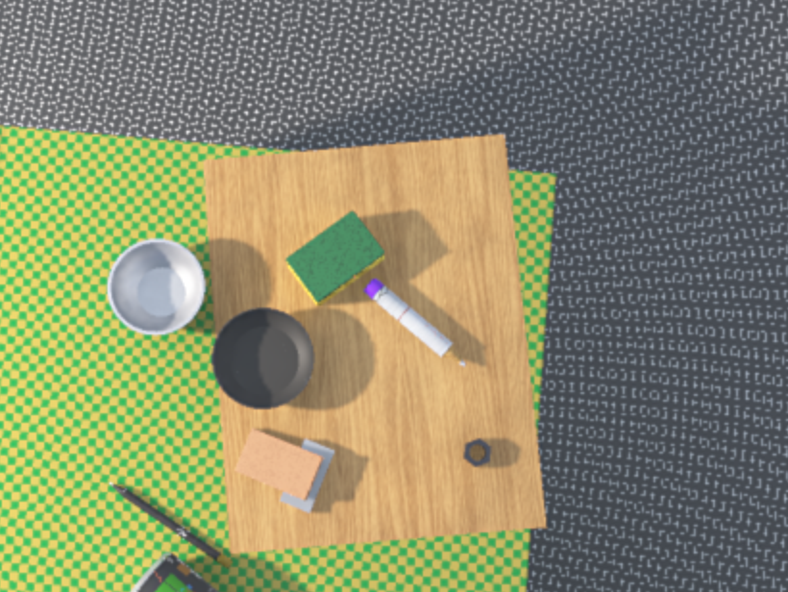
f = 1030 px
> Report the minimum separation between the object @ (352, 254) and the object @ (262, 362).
About 0.03 meters.
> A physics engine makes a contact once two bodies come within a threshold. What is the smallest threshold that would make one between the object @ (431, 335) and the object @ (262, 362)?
About 0.07 meters.
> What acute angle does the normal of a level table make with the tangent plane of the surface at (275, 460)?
About 79 deg.
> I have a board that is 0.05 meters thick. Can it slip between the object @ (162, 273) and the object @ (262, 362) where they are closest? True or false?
False.
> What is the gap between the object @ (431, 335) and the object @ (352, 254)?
About 0.01 meters.
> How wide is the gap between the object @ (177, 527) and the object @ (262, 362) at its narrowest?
About 0.13 meters.
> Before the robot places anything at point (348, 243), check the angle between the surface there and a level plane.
About 0 deg.
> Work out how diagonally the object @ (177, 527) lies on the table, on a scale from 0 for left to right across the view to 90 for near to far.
About 33 deg.
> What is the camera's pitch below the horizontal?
About 80 deg.
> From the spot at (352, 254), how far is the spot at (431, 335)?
About 0.11 meters.
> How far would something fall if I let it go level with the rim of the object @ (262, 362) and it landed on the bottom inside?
About 0.02 meters.
